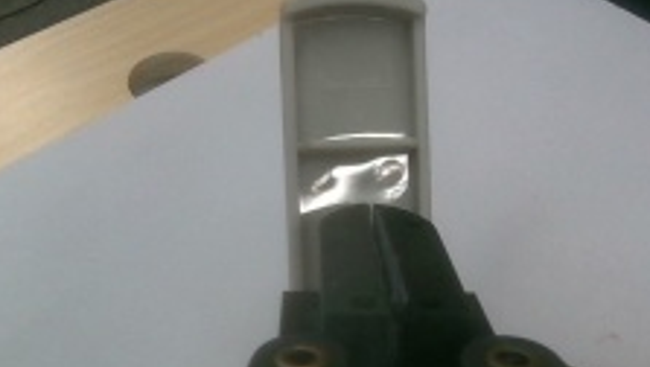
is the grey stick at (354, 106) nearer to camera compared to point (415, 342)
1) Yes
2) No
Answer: 2
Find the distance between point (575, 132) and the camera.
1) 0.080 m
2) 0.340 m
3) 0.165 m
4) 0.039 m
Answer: 2
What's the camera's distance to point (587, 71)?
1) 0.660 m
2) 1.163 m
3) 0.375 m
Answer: 3
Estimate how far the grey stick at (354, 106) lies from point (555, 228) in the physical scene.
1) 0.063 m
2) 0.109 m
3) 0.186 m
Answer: 3
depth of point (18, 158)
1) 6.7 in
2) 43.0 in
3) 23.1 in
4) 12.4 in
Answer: 4
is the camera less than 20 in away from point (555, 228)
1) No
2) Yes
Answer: 2
